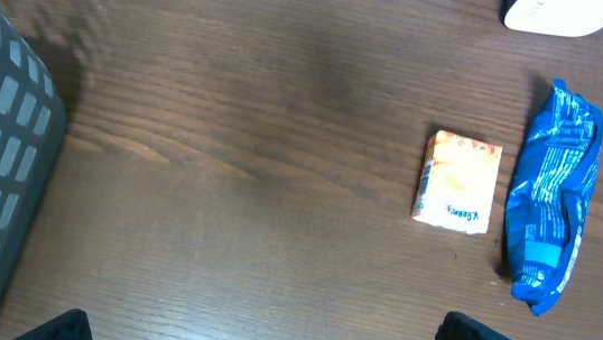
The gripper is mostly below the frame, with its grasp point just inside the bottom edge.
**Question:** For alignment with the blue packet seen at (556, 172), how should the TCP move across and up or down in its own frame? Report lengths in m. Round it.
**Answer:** It's 0.25 m to the right and 0.04 m down in the gripper's frame.

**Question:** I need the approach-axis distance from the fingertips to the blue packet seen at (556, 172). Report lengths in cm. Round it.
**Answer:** That'd be 21 cm.

